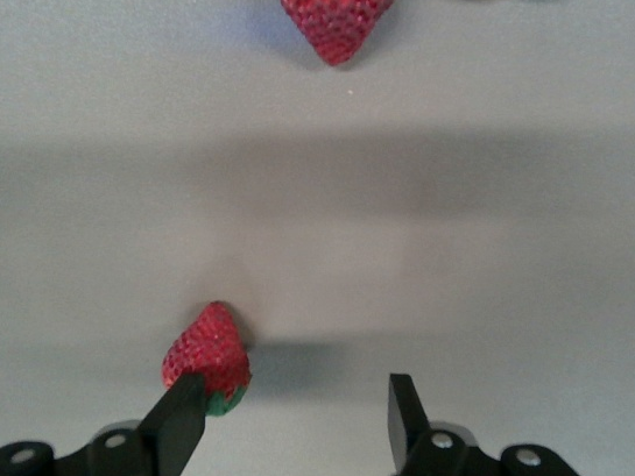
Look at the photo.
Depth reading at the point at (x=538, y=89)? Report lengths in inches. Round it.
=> 6
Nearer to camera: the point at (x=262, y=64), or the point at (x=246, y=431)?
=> point at (x=262, y=64)
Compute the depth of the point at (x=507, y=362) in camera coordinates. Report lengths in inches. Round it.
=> 7
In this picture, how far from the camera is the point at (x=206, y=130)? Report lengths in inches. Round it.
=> 6
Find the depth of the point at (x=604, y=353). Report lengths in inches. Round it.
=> 7
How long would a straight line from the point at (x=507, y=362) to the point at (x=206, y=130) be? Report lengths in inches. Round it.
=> 6
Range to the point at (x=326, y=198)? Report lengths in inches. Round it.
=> 6
